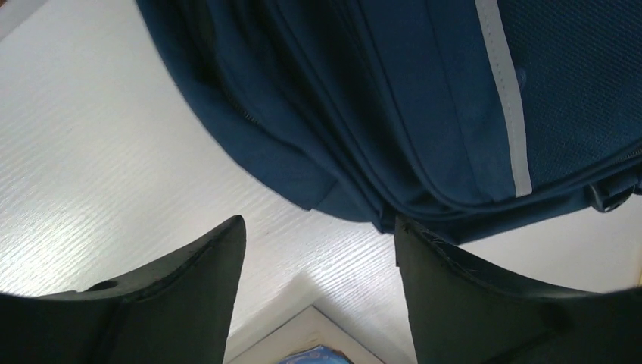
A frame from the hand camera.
<question>How far away does point (322, 122) sit from the point where this was shot?
a. 29cm
b. 17cm
c. 6cm
d. 10cm</question>
<answer>b. 17cm</answer>
<question>Order the bag at (424, 98) and the worktop at (91, 152) by distance to the camera: which is closest?
a. the worktop
b. the bag</question>
<answer>b. the bag</answer>
<question>please estimate depth for point (107, 202)
a. 64cm
b. 37cm
c. 21cm
d. 12cm</question>
<answer>c. 21cm</answer>
<question>What distance is there between point (107, 202) and the bag at (424, 98)?
a. 76cm
b. 39cm
c. 10cm
d. 20cm</question>
<answer>d. 20cm</answer>
<question>Which has the larger depth value, point (482, 38) or point (192, 94)?
a. point (192, 94)
b. point (482, 38)</question>
<answer>a. point (192, 94)</answer>
<question>Next: point (339, 291) or point (116, 142), which is closer to the camera?
a. point (116, 142)
b. point (339, 291)</question>
<answer>a. point (116, 142)</answer>
<question>camera to point (615, 48) distance pls
a. 16cm
b. 32cm
c. 64cm
d. 128cm</question>
<answer>a. 16cm</answer>
